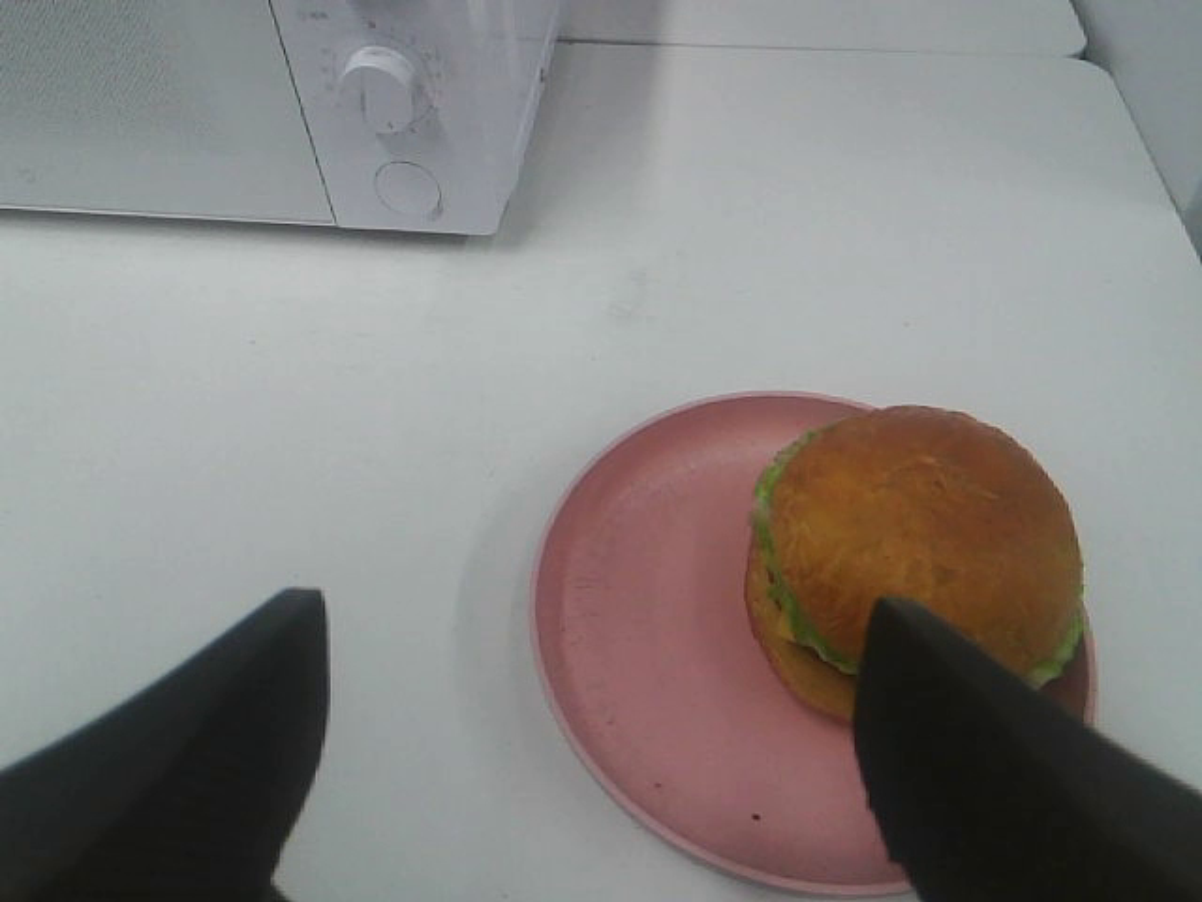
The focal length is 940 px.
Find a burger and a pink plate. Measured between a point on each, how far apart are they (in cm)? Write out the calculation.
Burger: pixel (917, 527), depth ≈ 28.0 cm
Pink plate: pixel (648, 641), depth ≈ 36.7 cm
Gap in the image plane ≈ 9.3 cm
Depth gap = 36.7 − 28.0 = 8.7 cm
Distance = √(gap in the image plane² + depth gap²) = √(9.3² + 8.7²) = 12.7 cm
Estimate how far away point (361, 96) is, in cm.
44.1
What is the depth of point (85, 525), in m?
0.418
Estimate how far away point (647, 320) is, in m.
0.492
